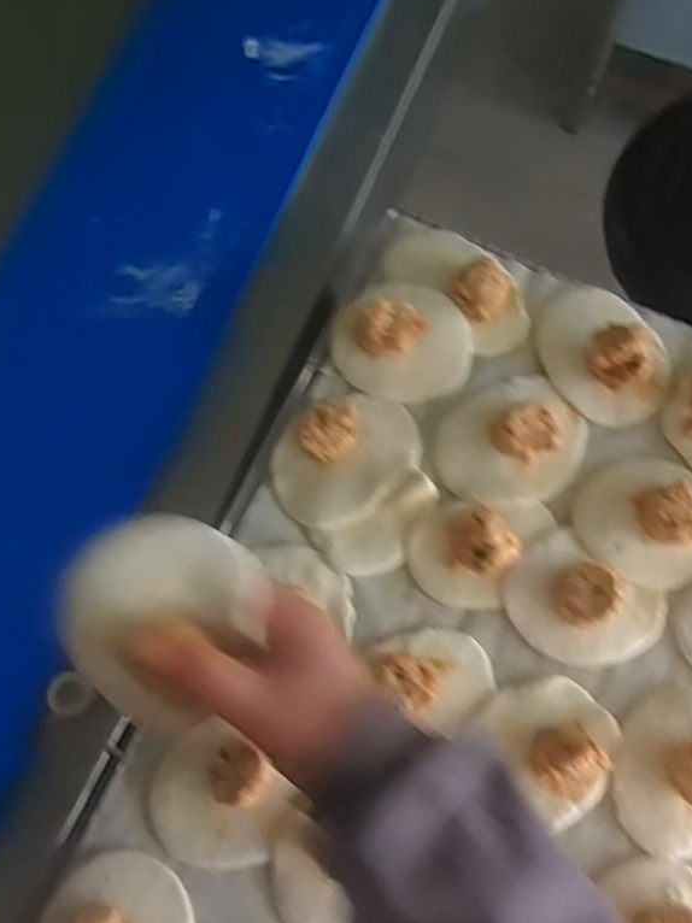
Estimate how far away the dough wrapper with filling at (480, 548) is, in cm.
48.4
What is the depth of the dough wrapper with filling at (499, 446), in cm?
50.0
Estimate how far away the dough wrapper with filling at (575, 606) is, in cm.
47.5
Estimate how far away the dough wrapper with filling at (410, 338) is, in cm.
51.7
